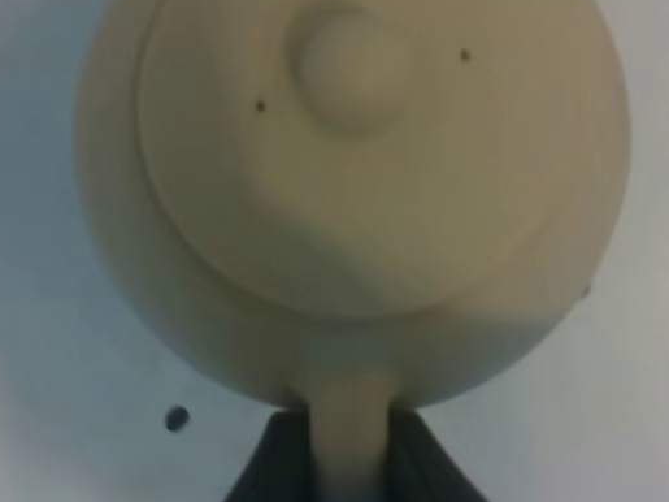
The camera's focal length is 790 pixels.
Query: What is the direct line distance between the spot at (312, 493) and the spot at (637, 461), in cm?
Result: About 14.4 cm, straight-line.
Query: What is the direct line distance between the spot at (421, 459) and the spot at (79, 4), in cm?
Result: About 15.9 cm, straight-line.
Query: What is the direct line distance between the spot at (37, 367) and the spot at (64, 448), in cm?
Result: About 2.6 cm, straight-line.
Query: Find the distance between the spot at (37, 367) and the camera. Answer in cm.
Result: Maybe 23.2 cm.
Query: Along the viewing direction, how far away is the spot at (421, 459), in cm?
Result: Close to 10.2 cm.
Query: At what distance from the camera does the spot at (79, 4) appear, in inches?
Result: Close to 8.1 in.
